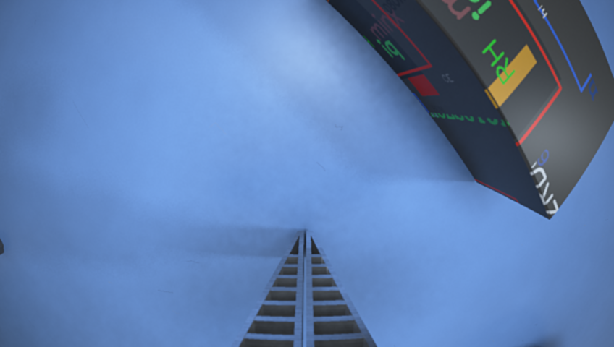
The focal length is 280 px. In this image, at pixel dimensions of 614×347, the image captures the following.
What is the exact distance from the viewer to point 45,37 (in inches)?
3.76

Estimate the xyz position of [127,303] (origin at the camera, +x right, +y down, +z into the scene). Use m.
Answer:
(-0.109, 0.079, 0.133)

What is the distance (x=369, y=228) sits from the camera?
0.124 metres

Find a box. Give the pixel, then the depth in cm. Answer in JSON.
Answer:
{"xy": [501, 85], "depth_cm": 6.0}

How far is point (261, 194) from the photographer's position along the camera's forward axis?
119mm

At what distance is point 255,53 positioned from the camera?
0.345 feet

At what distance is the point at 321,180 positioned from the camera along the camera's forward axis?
118mm

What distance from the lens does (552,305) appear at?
147 mm

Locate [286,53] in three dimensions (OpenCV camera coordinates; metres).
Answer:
(-0.008, -0.048, 0.106)

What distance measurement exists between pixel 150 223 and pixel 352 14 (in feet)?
0.420

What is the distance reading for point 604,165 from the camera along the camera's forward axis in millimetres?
121

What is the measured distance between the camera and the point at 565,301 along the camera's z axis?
0.487ft
